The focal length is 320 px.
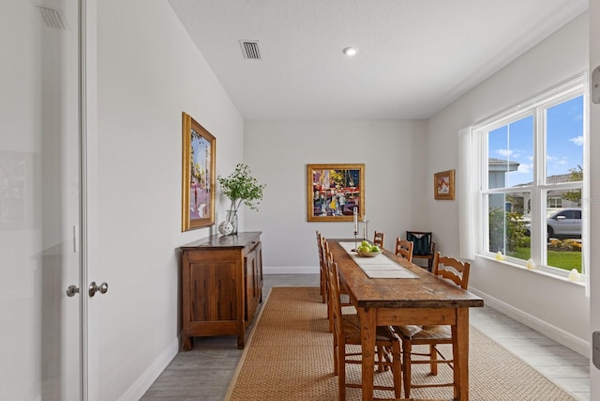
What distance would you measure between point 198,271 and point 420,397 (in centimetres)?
193

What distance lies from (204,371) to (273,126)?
4495 millimetres

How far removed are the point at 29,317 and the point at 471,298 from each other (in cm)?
195

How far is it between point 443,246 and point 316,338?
321cm

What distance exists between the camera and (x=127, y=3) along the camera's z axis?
1.96 meters

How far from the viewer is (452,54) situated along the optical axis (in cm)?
343

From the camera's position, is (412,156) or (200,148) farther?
(412,156)

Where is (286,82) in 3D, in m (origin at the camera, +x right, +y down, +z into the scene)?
(-0.18, -1.54, 4.17)

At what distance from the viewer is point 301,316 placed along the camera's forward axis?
3623mm

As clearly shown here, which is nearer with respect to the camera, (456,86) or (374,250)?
(374,250)

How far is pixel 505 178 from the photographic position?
3910 mm

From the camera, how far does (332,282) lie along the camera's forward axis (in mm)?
1979

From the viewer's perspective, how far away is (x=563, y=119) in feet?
10.0

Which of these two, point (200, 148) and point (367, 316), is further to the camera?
point (200, 148)

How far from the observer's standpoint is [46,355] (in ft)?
3.79

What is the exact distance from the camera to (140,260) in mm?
2102

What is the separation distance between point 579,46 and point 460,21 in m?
0.99

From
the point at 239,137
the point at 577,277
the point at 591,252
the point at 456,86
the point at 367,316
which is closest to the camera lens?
the point at 591,252

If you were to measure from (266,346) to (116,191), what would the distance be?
6.11 ft

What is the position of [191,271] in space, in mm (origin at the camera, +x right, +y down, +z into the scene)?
(-938, 617, 2768)

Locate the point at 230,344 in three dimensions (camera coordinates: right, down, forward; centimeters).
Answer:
(-64, 131, 293)

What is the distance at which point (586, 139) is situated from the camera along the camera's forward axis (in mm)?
2596

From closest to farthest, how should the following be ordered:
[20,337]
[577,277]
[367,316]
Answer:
[20,337]
[367,316]
[577,277]
